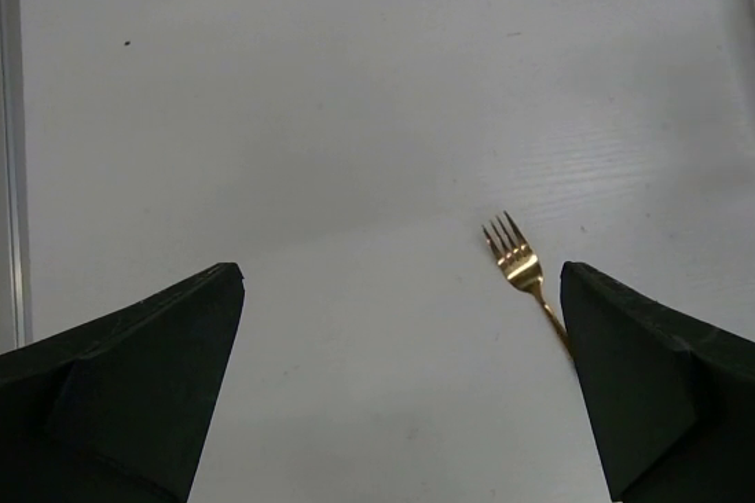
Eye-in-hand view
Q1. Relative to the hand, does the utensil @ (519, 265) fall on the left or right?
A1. Right

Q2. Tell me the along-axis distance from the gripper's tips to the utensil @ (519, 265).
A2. 0.119 meters

